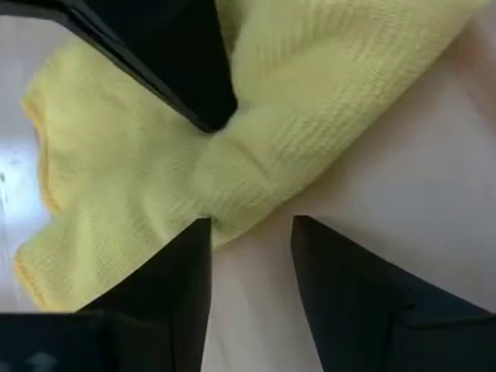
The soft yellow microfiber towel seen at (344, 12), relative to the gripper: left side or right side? Right.
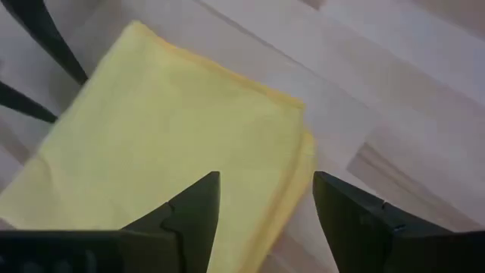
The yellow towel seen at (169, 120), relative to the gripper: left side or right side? Left.
